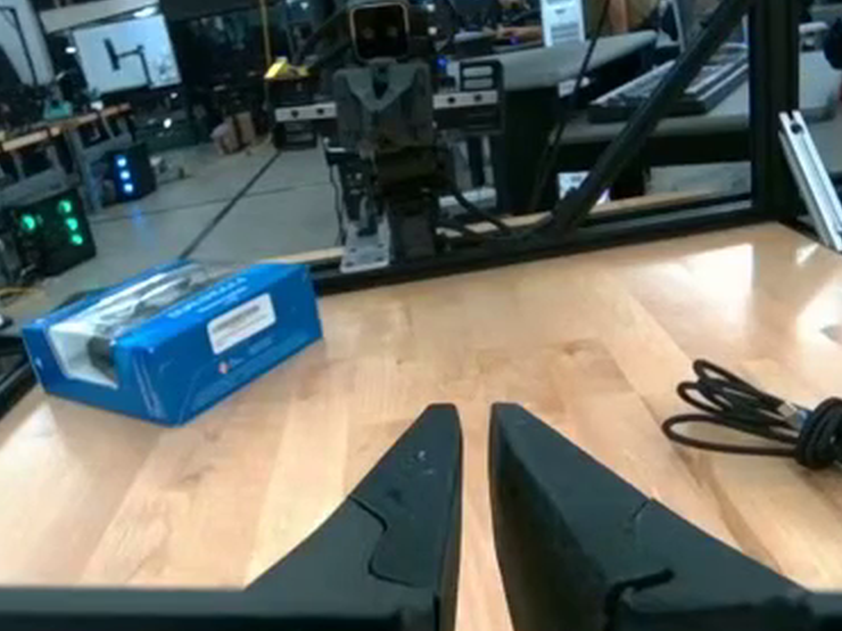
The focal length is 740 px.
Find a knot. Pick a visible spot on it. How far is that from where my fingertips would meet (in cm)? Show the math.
Where the fingertips would meet: at (470, 446), depth ≈ 11.0 cm
Knot: at (829, 443), depth ≈ 35.3 cm
Ahead = object depth − fingertip depth = 35.3 − 11.0 = 24.3 cm
Right of the fingertips ≈ 19.6 cm
Down from the fingertips ≈ 4.2 cm
Total distance = √(ahead² + right² + down²) = √(24.3² + 19.6² + 4.2²) = 31.5 cm
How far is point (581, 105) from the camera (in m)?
1.073
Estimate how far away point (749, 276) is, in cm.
61.2
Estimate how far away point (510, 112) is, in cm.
103.9
